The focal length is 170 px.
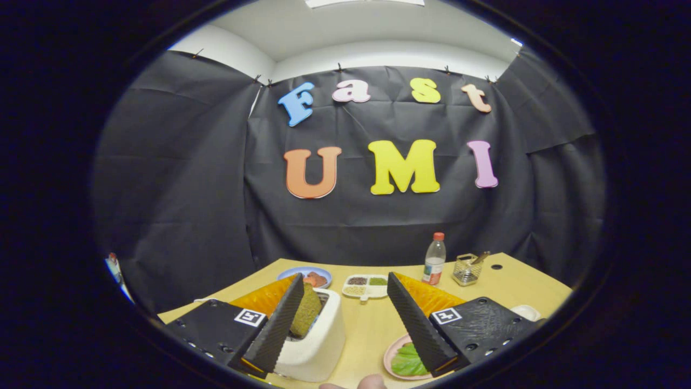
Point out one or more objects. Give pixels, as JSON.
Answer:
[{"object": "ceiling panel", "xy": [364, 7]}]

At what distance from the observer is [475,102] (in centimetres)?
74.6

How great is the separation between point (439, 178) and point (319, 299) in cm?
83.3

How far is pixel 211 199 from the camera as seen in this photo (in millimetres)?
666

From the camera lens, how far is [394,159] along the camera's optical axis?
33.93 inches

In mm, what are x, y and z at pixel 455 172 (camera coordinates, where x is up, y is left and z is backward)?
(156, -564, -805)

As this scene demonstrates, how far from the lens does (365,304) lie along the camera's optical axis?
1.376ft

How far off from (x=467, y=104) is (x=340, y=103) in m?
0.833

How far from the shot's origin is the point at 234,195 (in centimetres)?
80.1

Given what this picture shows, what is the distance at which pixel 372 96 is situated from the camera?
876 mm

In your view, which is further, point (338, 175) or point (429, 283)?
point (338, 175)

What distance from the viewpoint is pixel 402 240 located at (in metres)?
0.829

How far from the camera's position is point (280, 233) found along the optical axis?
88.8 centimetres

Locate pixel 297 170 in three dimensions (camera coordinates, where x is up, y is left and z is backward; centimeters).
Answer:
(16.7, 29.0, -90.5)

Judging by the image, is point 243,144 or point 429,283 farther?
point 243,144

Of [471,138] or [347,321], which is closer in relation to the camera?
[347,321]

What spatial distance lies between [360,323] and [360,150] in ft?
2.823

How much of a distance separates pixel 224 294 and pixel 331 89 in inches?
52.29
